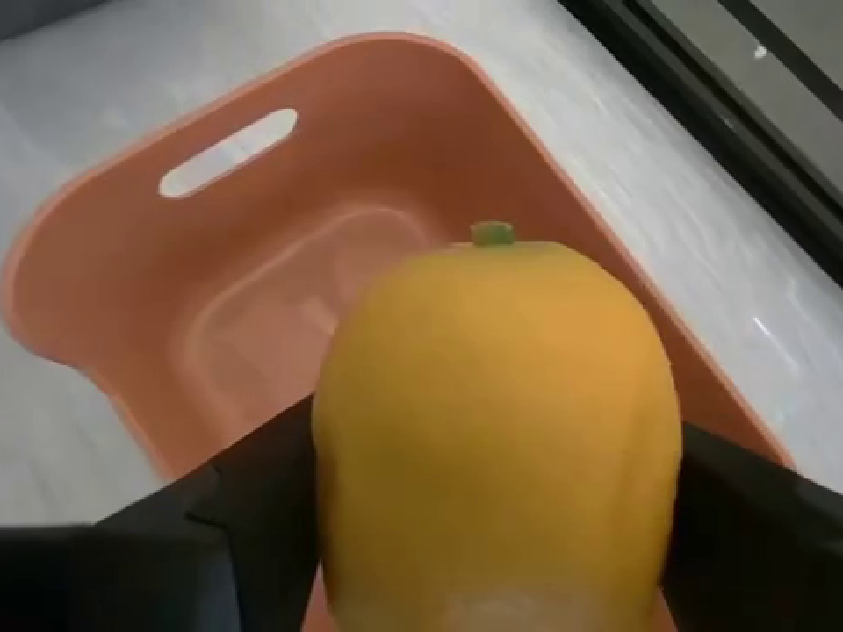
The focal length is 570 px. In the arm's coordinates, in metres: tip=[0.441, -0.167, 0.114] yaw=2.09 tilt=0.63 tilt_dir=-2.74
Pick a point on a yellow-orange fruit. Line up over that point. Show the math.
Yellow-orange fruit: pixel (494, 438)
Where the gripper would land: (491, 417)
Offset right in the picture ≈ -0.006 m
Offset up in the picture ≈ -0.007 m
Picture right, in the arm's axes = (cos(yaw), sin(yaw)) = (cos(2.09), sin(2.09)) = (-0.496, 0.868)
Picture up, in the arm's axes = (-sin(yaw), cos(yaw)) = (-0.868, -0.496)
Move = offset right × picture right + offset up × picture up = -0.006 × (-0.496, 0.868) + (-0.007) × (-0.868, -0.496) = (0.009, -0.002) m
New position = tip + move = (0.441, -0.167) + (0.009, -0.002) = (0.450, -0.169) m
Length of the move = √(0.009² + (-0.002)²) = 0.009 m
Already lined up (within 0.02 m)? 0.009 < 0.02, so yes
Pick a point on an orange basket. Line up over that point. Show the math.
Orange basket: pixel (136, 264)
Where the gripper would land: (491, 417)
Offset right in the picture ≈ -0.100 m
Offset up in the picture ≈ 0.053 m
Picture right, in the arm's axes = (cos(yaw), sin(yaw)) = (cos(2.09), sin(2.09)) = (-0.496, 0.868)
Picture up, in the arm's axes = (-sin(yaw), cos(yaw)) = (-0.868, -0.496)
Move = offset right × picture right + offset up × picture up = -0.100 × (-0.496, 0.868) + 0.053 × (-0.868, -0.496) = (0.004, -0.113) m
New position = tip + move = (0.441, -0.167) + (0.004, -0.113) = (0.445, -0.280) m
Length of the move = √(0.004² + (-0.113)²) = 0.113 m
Already lined up (within 0.02 m)? 0.113 ≥ 0.02, so no
